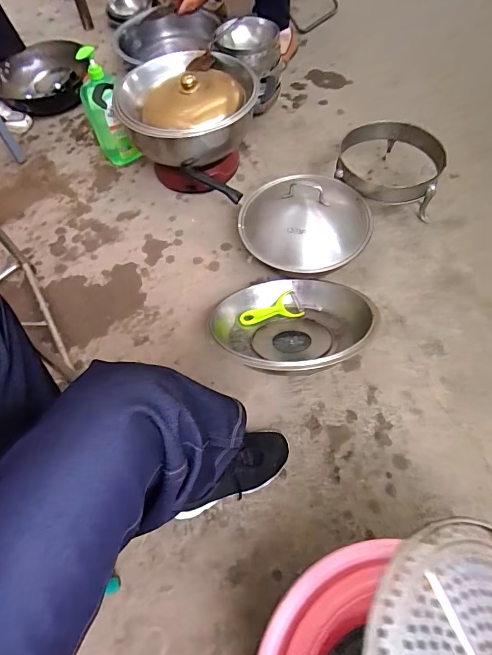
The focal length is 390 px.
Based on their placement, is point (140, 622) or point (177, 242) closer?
point (140, 622)

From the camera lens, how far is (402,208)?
1.051 metres

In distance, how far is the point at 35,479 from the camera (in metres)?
0.278

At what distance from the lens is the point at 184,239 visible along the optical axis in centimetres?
106.0

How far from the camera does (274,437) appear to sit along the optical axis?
72.6 centimetres

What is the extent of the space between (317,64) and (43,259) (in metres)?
1.204

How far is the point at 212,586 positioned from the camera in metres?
0.652

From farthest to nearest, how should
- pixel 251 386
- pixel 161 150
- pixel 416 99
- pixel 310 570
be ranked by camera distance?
pixel 416 99 > pixel 161 150 > pixel 251 386 > pixel 310 570

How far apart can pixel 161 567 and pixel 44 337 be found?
54.4 cm

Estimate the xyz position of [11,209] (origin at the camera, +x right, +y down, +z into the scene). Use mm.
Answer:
(-706, -355, 1189)

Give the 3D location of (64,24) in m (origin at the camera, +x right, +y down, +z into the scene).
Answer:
(-0.797, -1.335, 1.735)

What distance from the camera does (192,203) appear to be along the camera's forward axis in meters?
1.117

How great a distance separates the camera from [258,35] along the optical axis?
3.799 ft

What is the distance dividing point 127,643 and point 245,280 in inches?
28.63

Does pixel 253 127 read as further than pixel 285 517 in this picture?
Yes

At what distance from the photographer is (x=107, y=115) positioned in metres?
1.085

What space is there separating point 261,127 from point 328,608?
1269 millimetres

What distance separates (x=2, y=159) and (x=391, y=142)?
1.205 meters

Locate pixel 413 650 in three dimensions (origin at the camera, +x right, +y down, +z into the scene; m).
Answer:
(0.164, 0.315, 0.385)

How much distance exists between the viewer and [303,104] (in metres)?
1.326

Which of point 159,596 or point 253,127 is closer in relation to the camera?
point 159,596

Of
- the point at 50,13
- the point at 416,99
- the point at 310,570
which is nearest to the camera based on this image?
the point at 310,570

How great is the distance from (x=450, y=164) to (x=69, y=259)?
1105 mm
